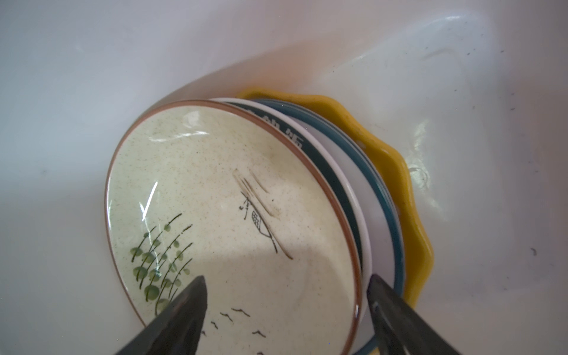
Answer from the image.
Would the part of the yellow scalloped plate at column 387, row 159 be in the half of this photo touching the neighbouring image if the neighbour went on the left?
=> no
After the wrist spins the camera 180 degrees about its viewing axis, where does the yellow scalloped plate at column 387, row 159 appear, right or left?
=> left
